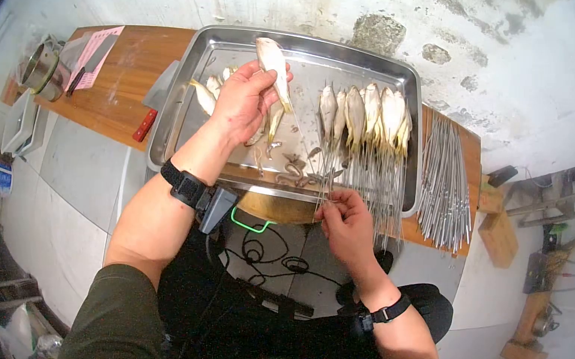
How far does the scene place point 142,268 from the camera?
22.1 centimetres

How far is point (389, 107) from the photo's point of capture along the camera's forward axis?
44.2 cm

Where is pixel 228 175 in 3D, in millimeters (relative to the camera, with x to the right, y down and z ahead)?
(-120, -8, 456)

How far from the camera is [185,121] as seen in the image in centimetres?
49.5

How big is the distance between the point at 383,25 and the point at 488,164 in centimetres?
78.3

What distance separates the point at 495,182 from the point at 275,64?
113.2cm

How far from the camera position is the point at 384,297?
11.30 inches

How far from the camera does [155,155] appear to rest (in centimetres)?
43.5

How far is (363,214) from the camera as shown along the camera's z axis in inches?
12.63

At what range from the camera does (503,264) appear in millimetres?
800

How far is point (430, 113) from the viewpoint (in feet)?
1.990

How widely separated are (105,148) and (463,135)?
147.3 cm

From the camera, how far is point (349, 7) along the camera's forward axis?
399 mm

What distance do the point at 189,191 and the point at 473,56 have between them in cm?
64.8

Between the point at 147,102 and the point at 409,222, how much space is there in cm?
79.6

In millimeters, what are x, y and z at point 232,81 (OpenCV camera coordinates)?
(-81, -139, 302)

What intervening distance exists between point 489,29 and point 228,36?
0.662m

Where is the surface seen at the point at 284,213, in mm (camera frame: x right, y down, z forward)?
(-6, 70, 464)
